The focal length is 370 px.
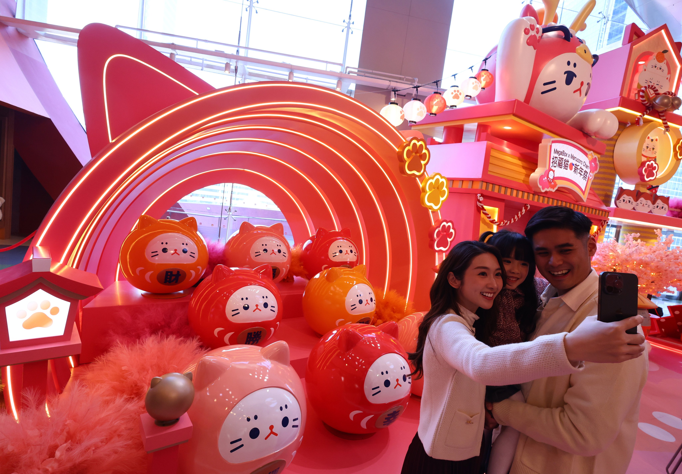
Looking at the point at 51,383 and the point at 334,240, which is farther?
the point at 334,240

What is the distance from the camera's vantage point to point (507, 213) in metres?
7.33

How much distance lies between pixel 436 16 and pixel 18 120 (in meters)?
11.3

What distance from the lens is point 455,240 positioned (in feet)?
20.0

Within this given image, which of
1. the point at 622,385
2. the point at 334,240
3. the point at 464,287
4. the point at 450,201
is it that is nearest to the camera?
the point at 622,385

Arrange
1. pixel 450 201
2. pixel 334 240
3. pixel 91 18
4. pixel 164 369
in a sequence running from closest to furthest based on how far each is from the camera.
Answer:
pixel 164 369 → pixel 334 240 → pixel 450 201 → pixel 91 18

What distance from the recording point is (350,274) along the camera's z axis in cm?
412

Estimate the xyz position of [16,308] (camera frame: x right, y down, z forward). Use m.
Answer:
(-1.71, 0.38, 1.97)

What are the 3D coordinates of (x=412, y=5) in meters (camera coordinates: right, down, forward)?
(2.04, -6.57, 10.62)

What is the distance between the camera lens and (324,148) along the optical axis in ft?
17.9

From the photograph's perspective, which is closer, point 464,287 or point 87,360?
point 464,287

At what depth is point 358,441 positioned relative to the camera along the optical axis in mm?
3096

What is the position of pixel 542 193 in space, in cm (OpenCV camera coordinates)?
(365, -79, 676)

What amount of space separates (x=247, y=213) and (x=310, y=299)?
715 centimetres

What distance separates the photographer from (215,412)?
1.97m

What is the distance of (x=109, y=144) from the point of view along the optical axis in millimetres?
2785

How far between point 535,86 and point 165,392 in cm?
692

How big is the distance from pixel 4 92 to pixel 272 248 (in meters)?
7.34

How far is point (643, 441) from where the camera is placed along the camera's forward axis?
377 cm

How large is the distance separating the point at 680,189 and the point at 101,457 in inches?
679

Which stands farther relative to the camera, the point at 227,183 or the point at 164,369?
the point at 227,183

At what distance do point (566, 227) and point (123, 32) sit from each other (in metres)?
4.12

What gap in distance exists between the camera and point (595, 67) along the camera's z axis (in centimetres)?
965
